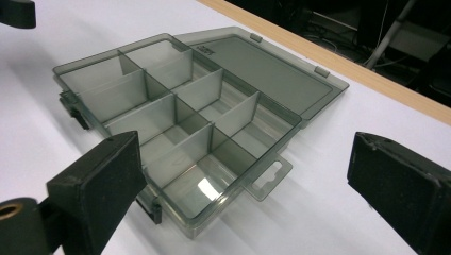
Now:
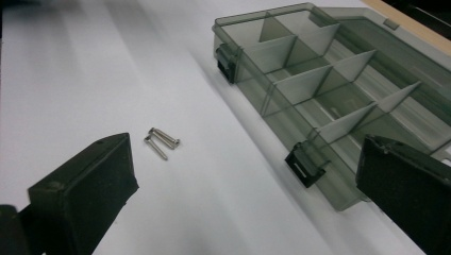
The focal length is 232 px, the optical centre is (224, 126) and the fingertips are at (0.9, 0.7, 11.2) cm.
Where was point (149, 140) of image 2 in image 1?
out of view
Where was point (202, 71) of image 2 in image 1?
[56, 122]
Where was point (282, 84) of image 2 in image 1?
[119, 124]
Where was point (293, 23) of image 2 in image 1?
[145, 57]
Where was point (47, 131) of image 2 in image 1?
out of view
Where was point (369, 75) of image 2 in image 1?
[232, 91]
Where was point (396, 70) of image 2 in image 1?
[241, 84]
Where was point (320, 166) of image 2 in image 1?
[152, 202]
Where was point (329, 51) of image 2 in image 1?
[195, 74]
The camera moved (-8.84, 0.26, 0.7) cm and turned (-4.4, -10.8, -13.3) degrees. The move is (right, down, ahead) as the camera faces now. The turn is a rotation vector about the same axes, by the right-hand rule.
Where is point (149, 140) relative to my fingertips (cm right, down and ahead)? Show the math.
Match in image 1: out of view, so can't triangulate
Estimated depth ≈ 18.2 cm
Right of the camera = (x − centre x) × depth / focal length = (149 − 224) × 18.2 / 232 = -5.9 cm
Down from the camera = (y − centre y) × depth / focal length = (140 − 126) × 18.2 / 232 = 1.1 cm
Offset = (right, down, depth) − fingertips = (-5.9, 1.1, 18.2) − (0.9, 0.7, 11.2) = (-6.8, 0.4, 7.0) cm
Between the fingers? no
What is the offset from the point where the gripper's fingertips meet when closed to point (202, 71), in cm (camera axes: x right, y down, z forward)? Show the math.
Match in image 1: (56, 122)
Lens distortion: small
With the camera's turn undone = (56, 122) rotated by (4.4, 10.8, 13.3) degrees = (120, 75)
Disparity in x = 120 − 202 = -82 px
Pixels from centre = 120 − 224 = -104 px
Depth = (focal length × move right − pixels from centre × move ahead) / disparity = (232 × (-8.84) − (-104) × 0.7) / (-82) = (-2050.88 − (-72.8)) / (-82) = -1978.08 / (-82) = 24.1 cm
Right of the camera = (x − centre x) × depth / focal length = (202 − 224) × 24.1 / 232 = -2.3 cm
Down from the camera = (y − centre y) × depth / focal length = (71 − 126) × 24.1 / 232 = -5.7 cm
Offset = (right, down, depth) − fingertips = (-2.3, -5.7, 24.1) − (0.9, 0.7, 11.2) = (-3.2, -6.4, 12.9) cm
Between the fingers? no
